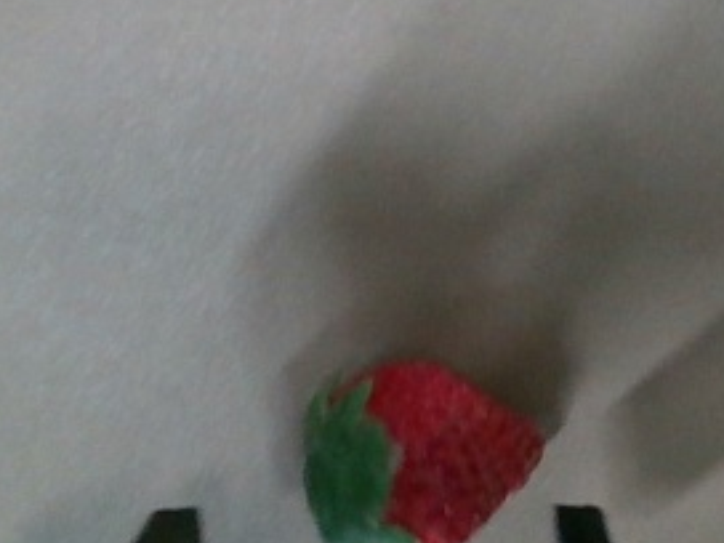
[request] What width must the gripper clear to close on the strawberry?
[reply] about 3.2 centimeters
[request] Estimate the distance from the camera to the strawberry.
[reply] about 14.7 centimeters
